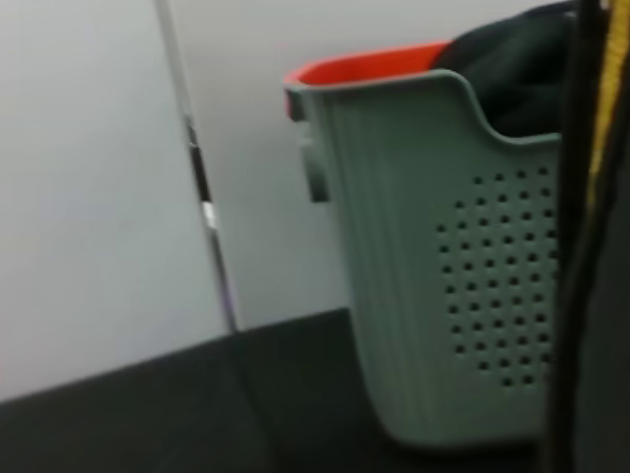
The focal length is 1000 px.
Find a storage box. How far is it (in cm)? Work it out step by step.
Position in the image: (453, 259)
Opposite edges: (419, 73), (451, 446)
Apparent span = sqrt((451 - 419)**2 + (446 - 73)**2) = 374 px
Real span ~ 18.6 cm
Distance = focal length * real span / apparent span = 1000 * 18.6 / 374 = 49.7 cm
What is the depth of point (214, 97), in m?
0.738
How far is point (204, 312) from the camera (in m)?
0.745
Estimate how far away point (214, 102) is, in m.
0.738
